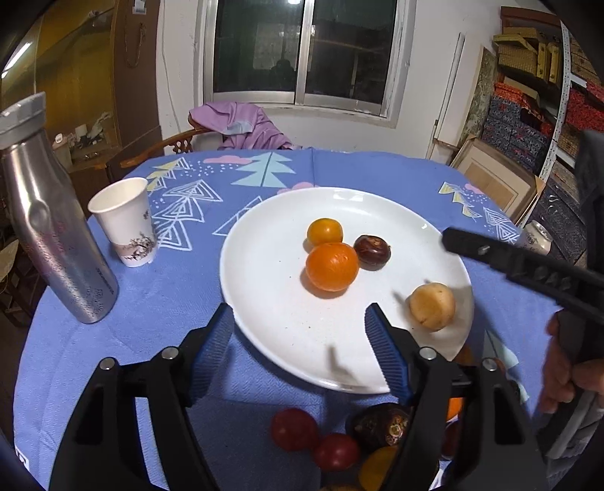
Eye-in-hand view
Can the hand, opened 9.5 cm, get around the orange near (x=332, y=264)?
Yes
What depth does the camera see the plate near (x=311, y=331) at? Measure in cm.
18 cm
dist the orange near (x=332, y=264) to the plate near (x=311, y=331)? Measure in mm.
57 mm
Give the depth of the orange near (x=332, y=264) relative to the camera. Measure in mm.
185 mm
